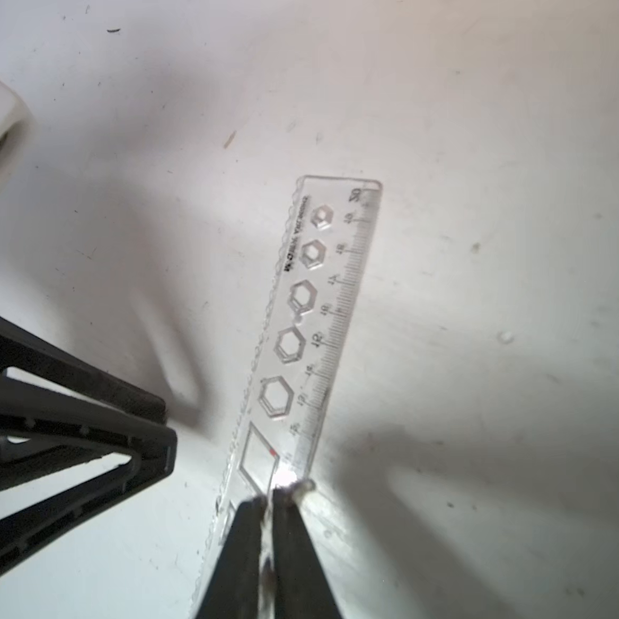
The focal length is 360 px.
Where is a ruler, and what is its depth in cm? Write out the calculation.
Pixel: (329, 228)
Edge pixels: (251, 368), (332, 388)
Size in the image = √((332 − 251)² + (388 − 368)²) = 83 px
Physical size ≈ 2.9 cm
Depth = focal length × physical size ÷ size in the image = 360 × 2.9 ÷ 83 = 12.6 cm
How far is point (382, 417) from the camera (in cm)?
10.7
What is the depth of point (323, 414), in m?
0.116
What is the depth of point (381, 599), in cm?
10.4
